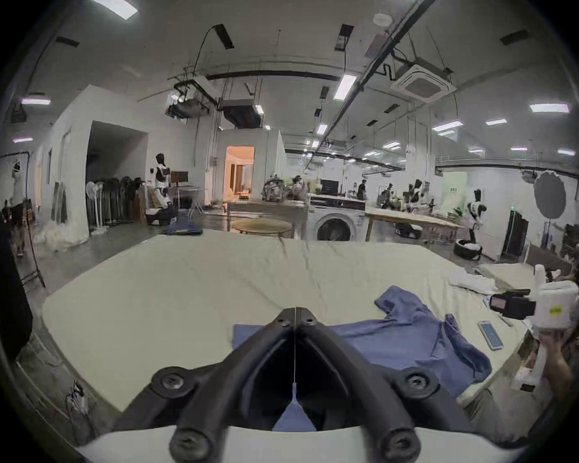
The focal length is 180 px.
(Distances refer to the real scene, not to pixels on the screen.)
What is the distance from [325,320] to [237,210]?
5.171 feet

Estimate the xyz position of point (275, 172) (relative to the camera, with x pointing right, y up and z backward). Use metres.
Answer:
(-0.563, 2.300, -6.605)

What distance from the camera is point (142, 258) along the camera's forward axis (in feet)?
2.02

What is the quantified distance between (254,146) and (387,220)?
230.47 inches

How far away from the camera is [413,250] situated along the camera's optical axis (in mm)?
1092

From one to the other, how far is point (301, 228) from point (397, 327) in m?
1.50

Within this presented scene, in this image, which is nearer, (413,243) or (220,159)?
(413,243)

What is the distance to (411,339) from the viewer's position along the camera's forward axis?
35.5 centimetres

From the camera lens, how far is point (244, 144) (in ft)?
19.84

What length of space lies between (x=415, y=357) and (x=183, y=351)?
55.9cm

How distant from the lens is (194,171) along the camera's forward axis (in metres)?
5.47

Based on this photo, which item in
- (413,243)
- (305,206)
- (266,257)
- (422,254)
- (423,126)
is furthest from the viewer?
(423,126)

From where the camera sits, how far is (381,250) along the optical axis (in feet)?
3.50

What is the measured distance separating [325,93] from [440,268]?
8.02 m

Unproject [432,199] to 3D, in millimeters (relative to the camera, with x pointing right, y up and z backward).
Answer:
(5666, 1283, -5417)

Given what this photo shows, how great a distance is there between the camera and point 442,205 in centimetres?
402.8

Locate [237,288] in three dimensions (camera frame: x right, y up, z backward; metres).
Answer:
(-0.179, -0.194, -0.565)

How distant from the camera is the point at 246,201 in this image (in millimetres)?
1807

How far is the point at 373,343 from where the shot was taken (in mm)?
359

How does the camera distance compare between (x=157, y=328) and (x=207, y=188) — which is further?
(x=207, y=188)

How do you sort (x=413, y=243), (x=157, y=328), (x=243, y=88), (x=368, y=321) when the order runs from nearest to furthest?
1. (x=157, y=328)
2. (x=368, y=321)
3. (x=413, y=243)
4. (x=243, y=88)

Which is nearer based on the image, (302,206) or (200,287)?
(200,287)

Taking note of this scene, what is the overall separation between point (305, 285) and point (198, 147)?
657.3 centimetres
